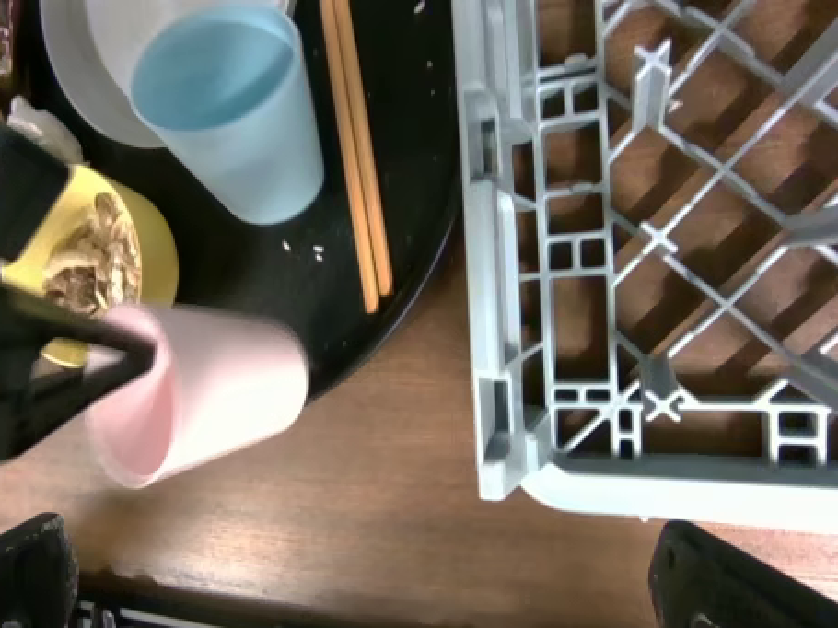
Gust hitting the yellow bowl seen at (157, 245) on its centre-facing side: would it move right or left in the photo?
left
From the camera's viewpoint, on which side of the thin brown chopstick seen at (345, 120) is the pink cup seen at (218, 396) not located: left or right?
right
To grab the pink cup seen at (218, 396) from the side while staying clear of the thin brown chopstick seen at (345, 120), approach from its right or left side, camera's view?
left
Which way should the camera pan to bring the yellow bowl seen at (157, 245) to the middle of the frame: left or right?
left
